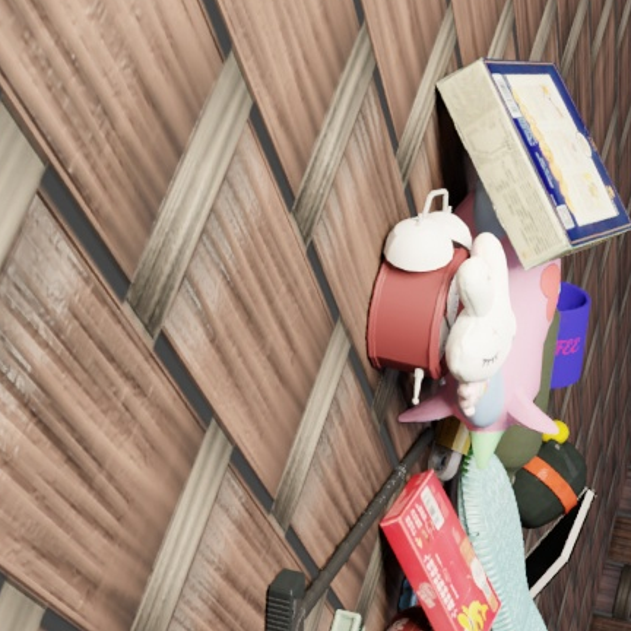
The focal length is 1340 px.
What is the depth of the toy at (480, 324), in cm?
89.6
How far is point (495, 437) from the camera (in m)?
1.21
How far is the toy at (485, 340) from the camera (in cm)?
101.6
